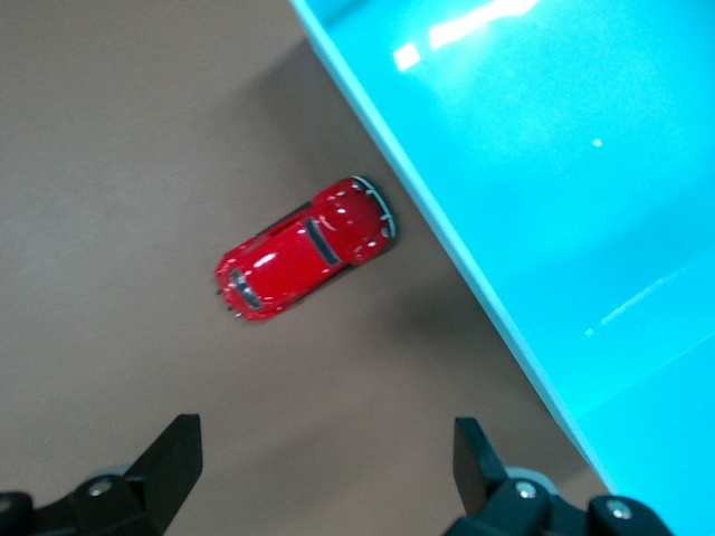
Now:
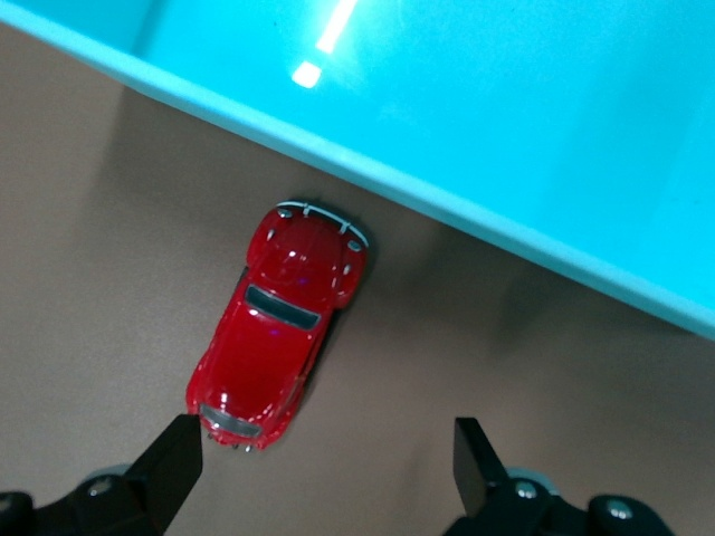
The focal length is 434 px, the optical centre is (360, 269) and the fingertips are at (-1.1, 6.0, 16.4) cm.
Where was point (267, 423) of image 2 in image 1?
[265, 305]
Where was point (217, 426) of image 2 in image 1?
[233, 285]
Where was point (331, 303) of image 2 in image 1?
[350, 258]
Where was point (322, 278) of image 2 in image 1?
[354, 240]
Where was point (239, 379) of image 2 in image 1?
[266, 268]
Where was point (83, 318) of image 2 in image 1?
[184, 168]
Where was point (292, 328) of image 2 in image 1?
[319, 258]
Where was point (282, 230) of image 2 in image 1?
[348, 195]
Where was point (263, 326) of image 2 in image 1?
[303, 245]
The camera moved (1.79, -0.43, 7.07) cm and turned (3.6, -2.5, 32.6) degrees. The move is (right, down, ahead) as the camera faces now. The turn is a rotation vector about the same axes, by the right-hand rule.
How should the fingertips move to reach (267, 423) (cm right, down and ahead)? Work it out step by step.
In image 1: (265, 305)
Lens distortion: small
Without the rotation = (265, 305) rotated by (-3.6, 2.5, -32.6) degrees = (325, 371)
Parallax in x = 325 − 267 = 58 px
Pixels from centre = 325 − 360 = -35 px
Depth = (focal length × move right − pixels from centre × move ahead) ÷ parallax = (434 × 1.79 − (-35) × 7.07) ÷ 58 = (776.86 − (-247.45)) ÷ 58 = 1024.31 ÷ 58 = 17.7 cm
Right of the camera = (x − centre x) × depth ÷ focal length = (267 − 360) × 17.7 ÷ 434 = -3.8 cm
Down from the camera = (y − centre y) × depth ÷ focal length = (423 − 269) × 17.7 ÷ 434 = 6.3 cm
Offset = (right, down, depth) − fingertips = (-3.8, 6.3, 17.7) − (-1.1, 6.0, 16.4) = (-2.7, 0.3, 1.3) cm
Would closing now pinch that exact spot? maybe
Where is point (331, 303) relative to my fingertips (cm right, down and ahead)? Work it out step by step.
In image 1: (350, 258)
Lens distortion: small
Without the rotation = (350, 258) rotated by (-3.6, 2.5, -32.6) degrees = (371, 286)
Parallax in x = 371 − 331 = 40 px
Pixels from centre = 371 − 360 = 11 px
Depth = (focal length × move right − pixels from centre × move ahead) ÷ parallax = (434 × 1.79 − 11 × 7.07) ÷ 40 = (776.86 − 77.77) ÷ 40 = 699.09 ÷ 40 = 17.5 cm
Right of the camera = (x − centre x) × depth ÷ focal length = (331 − 360) × 17.5 ÷ 434 = -1.2 cm
Down from the camera = (y − centre y) × depth ÷ focal length = (303 − 269) × 17.5 ÷ 434 = 1.4 cm
Offset = (right, down, depth) − fingertips = (-1.2, 1.4, 17.5) − (-1.1, 6.0, 16.4) = (-0.1, -4.6, 1.1) cm
Would closing now pinch that exact spot? no
